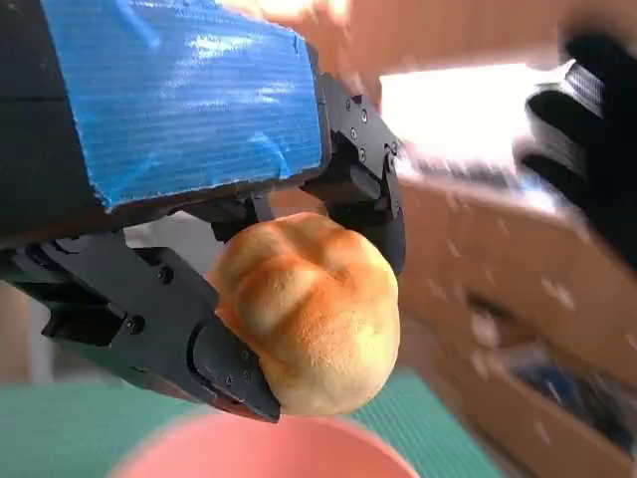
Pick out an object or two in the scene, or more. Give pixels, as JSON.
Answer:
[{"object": "blue tape", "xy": [190, 90]}, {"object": "roll", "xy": [310, 314]}]

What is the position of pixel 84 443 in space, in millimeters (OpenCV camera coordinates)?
(-213, 185, 353)

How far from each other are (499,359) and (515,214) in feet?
2.380

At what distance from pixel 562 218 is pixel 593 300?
37.0 centimetres

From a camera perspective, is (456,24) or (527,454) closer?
(527,454)

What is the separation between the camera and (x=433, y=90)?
2588 millimetres

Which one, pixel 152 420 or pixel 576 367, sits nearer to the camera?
pixel 152 420

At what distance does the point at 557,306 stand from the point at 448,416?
4.850 ft

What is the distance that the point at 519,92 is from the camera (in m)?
1.994

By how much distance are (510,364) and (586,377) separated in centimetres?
27.7

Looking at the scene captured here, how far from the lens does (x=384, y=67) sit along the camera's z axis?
9.470 ft

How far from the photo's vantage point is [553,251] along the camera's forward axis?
170.5cm

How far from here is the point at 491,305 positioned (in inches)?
77.80

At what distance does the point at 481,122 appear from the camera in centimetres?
223.2

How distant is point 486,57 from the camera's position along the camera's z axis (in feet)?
6.669

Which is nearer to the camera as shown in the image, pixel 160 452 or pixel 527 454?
pixel 160 452

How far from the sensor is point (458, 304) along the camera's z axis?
2.177 m

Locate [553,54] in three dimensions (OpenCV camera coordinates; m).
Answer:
(1.032, -0.816, 1.684)
